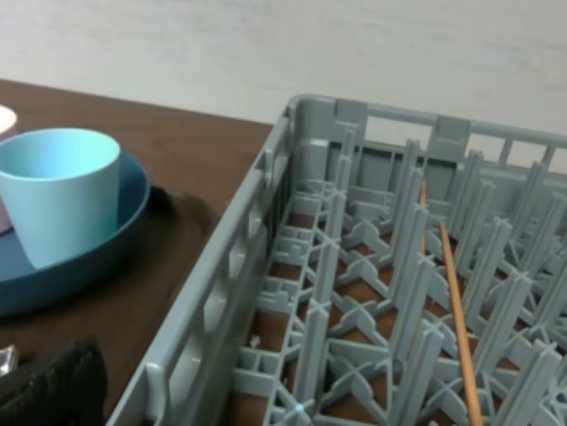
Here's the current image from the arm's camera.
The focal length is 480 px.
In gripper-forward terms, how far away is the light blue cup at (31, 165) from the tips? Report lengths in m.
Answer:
about 0.234 meters
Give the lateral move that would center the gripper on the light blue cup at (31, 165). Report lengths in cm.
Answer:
left: 20.5 centimeters
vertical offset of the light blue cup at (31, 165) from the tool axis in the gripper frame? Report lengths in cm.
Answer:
down: 4.3 centimeters
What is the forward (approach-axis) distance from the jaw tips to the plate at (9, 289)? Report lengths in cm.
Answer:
about 14.7 centimeters
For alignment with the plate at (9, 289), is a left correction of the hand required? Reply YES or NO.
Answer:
YES
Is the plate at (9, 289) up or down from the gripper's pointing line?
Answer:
down
